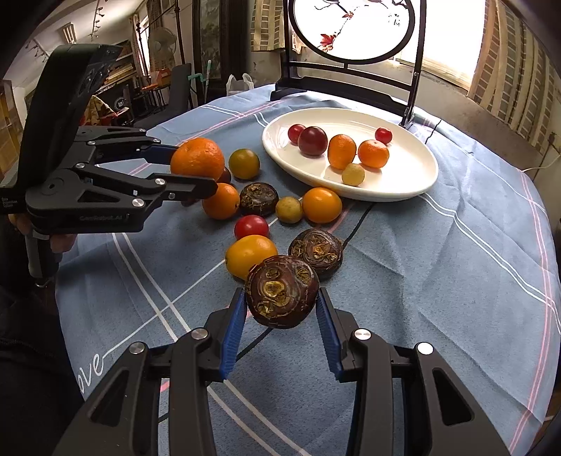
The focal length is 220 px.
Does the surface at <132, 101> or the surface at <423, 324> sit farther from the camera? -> surface at <132, 101>
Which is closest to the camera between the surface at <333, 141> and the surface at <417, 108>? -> surface at <333, 141>
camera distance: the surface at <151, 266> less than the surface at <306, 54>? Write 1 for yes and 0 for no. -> 1
